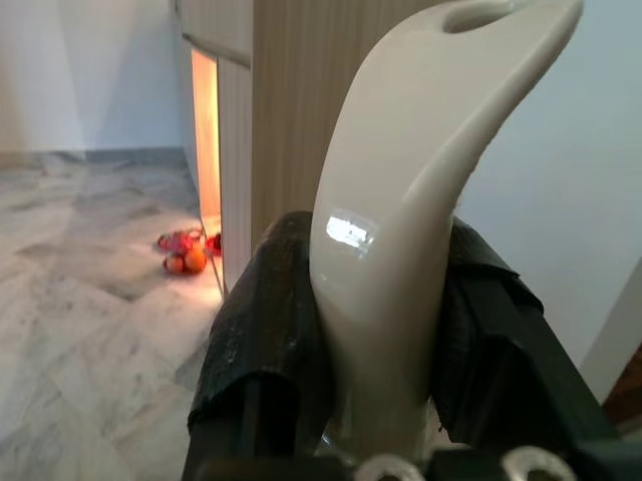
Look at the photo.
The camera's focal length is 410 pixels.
For this image, determine the depth of the surface at (556,464). In centimeters, please. Roughly is fine. Reply in plain English.
Answer: 6 cm from the camera.
I want to know how far the surface at (91,398) is from the camera. In centimeters, please. Roughly is fine. Reply in plain English.
Answer: It's 95 cm away.
I'd like to know the distance between the surface at (556,464) and the surface at (624,297). In centimeters, please. Roughly is fine. Reply in plain English.
Answer: They're about 67 cm apart.
If you measured straight from the surface at (413,393) to the surface at (134,465) with a ruler, what would you get? In centimeters, please. Roughly is fine. Reply in plain English.
Answer: They're about 97 cm apart.
Is the surface at (349,108) further back in the scene than the surface at (134,465)?
Answer: no
